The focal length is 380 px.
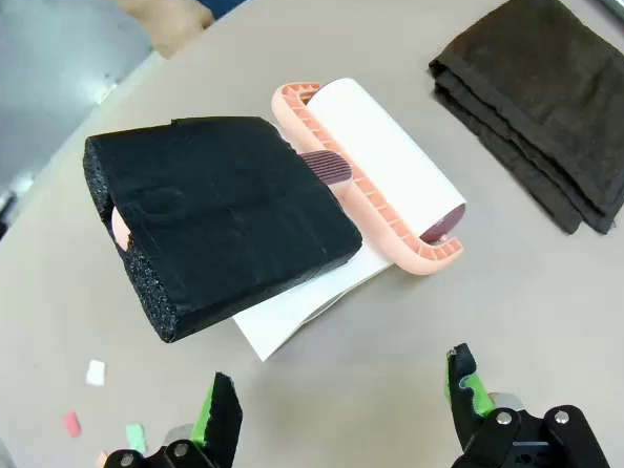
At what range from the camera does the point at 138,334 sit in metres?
0.25

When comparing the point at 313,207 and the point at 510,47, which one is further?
the point at 510,47

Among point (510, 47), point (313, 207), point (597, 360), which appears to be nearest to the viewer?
point (313, 207)

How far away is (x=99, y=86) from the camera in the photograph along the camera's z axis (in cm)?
105.8

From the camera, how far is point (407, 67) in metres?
0.26

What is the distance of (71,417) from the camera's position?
25.0 centimetres

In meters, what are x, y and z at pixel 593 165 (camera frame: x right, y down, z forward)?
(0.199, -0.050, 0.216)

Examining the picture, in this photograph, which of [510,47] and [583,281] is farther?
[510,47]

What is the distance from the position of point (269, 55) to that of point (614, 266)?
1.001 ft

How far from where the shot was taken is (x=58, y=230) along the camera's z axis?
0.28 metres

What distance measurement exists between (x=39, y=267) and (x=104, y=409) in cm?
14.0

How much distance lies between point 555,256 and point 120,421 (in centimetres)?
33.7

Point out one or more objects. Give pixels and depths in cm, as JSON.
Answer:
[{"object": "black foam handle", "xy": [220, 216], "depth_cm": 11.9}, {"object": "white roll", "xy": [381, 157], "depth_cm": 19.3}]

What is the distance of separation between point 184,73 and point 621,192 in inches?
14.05

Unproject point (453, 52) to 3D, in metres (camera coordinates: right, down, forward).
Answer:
(0.104, -0.134, 0.247)

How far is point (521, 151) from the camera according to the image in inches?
9.14

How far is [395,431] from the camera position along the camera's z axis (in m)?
0.21

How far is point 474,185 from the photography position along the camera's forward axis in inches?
9.34
